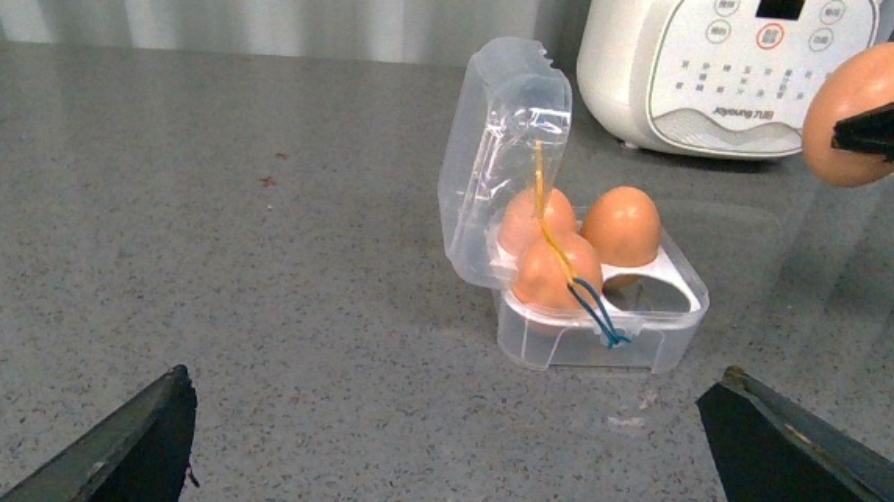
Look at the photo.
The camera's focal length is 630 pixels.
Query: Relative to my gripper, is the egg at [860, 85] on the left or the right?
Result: right
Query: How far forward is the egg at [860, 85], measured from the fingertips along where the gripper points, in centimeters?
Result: 19.3cm
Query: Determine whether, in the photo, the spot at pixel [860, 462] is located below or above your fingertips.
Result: below
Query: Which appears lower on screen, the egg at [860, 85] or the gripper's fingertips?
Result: the gripper's fingertips
